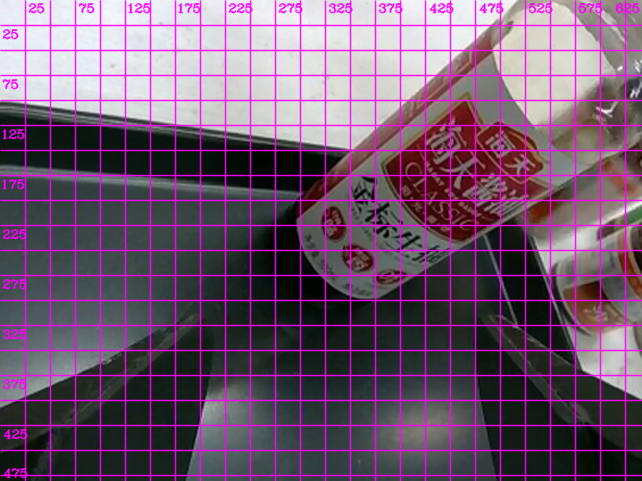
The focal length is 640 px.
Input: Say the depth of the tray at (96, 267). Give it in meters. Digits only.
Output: 0.27
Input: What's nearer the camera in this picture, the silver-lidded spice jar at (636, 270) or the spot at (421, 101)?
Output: spot at (421, 101)
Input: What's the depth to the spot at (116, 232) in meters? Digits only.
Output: 0.28
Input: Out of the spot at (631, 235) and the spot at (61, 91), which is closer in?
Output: spot at (61, 91)
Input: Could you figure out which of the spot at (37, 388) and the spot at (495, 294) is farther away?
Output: spot at (495, 294)
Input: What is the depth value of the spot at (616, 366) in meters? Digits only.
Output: 0.45
